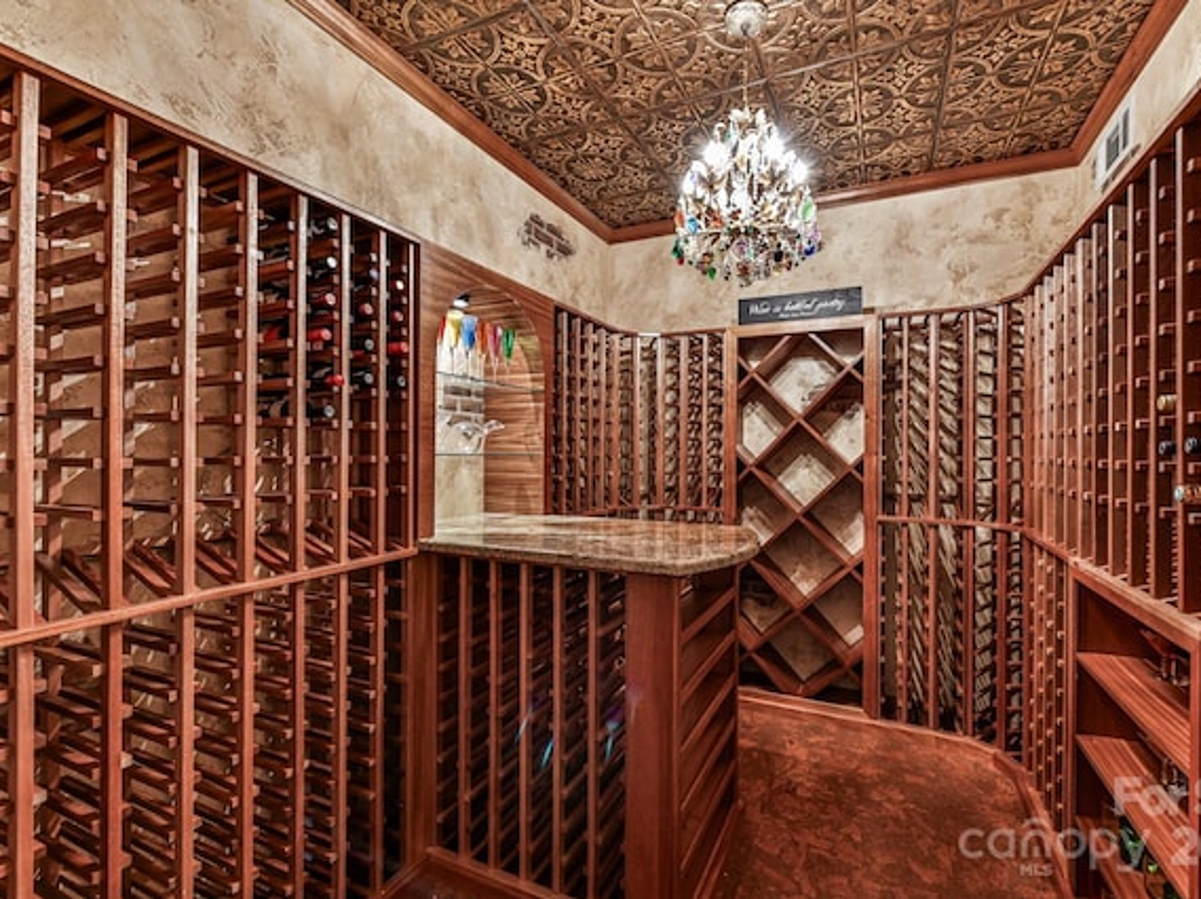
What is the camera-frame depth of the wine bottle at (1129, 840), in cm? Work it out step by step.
Opposite edges: (1125, 817), (1133, 869)
Physical size across the view ≈ 14.2 cm
Apparent size = sqrt((1133 - 1125)^2 + (869 - 817)^2) = 53 px
Focal length ≈ 570 px
Depth = focal length * physical size / apparent size = 570 * 14.2 / 53 = 152.7 cm
